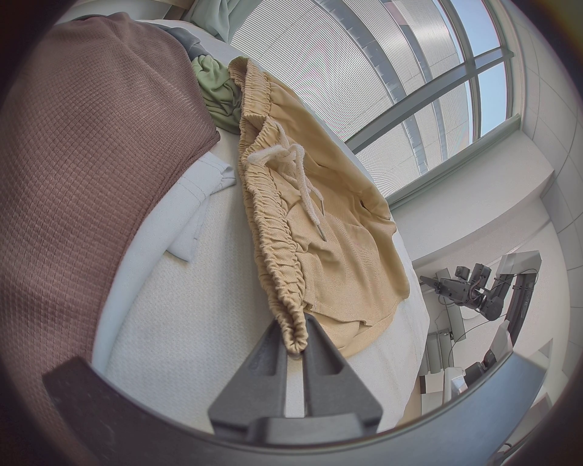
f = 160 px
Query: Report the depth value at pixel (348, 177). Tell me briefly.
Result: Along the camera's viewing axis, pixel (348, 177) is 206 millimetres out.
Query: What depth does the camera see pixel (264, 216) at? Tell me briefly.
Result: The distance between the lens and pixel (264, 216) is 96 millimetres.
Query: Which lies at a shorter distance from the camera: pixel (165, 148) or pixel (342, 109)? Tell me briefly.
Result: Comparing how far pixel (165, 148) and pixel (342, 109) are from the camera, the nearer is pixel (165, 148).
